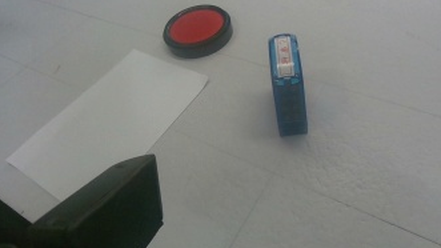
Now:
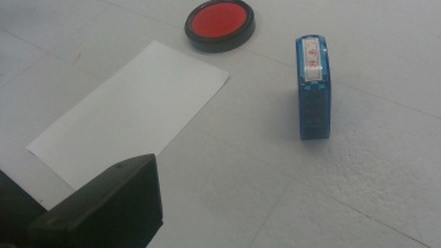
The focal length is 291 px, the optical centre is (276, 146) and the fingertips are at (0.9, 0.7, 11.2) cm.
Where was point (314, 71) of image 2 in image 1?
[286, 67]
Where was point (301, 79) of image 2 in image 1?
[275, 75]
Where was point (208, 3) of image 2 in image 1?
[185, 11]
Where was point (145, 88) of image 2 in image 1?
[126, 96]
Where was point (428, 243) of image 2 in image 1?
[405, 226]
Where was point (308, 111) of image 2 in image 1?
[285, 108]
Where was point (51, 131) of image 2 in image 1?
[31, 143]
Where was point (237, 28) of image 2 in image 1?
[215, 33]
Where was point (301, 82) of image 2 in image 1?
[275, 78]
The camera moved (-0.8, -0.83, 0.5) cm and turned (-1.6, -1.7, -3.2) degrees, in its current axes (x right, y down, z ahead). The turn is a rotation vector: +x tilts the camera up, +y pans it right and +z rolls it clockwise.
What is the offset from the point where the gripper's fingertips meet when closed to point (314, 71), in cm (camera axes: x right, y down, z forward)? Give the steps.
In image 1: (286, 67)
Lens distortion: small
Corrected for the turn = (286, 67) rotated by (1.6, 1.7, 3.2) degrees = (299, 59)
Shift in x = 299 − 314 = -15 px
Pixels from centre = 299 − 276 = 23 px
Depth = (focal length × move right − pixels from centre × move ahead) ÷ shift = (291 × (-0.8) − 23 × 0.5) ÷ (-15) = (-232.8 − 11.5) ÷ (-15) = -244.3 ÷ (-15) = 16.3 cm
Right of the camera = (x − centre x) × depth ÷ focal length = (314 − 276) × 16.3 ÷ 291 = 2.1 cm
Down from the camera = (y − centre y) × depth ÷ focal length = (71 − 146) × 16.3 ÷ 291 = -4.2 cm
Offset = (right, down, depth) − fingertips = (2.1, -4.2, 16.3) − (0.9, 0.7, 11.2) = (1.2, -4.9, 5.1) cm
Between the fingers? no
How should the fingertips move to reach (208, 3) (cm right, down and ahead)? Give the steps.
In image 1: (185, 11)
Lens distortion: small
Corrected for the turn = (185, 11) rotated by (1.6, 1.7, 3.2) degrees = (201, -2)
Shift in x = 201 − 208 = -7 px, too small to triangulate
Estimated depth ≈ 29.6 cm
Right of the camera ≈ -7.0 cm
Down from the camera ≈ -14.7 cm
Offset = (right, down, depth) − fingertips = (-7.0, -14.7, 29.6) − (0.9, 0.7, 11.2) = (-7.9, -15.4, 18.4) cm
Between the fingers? no
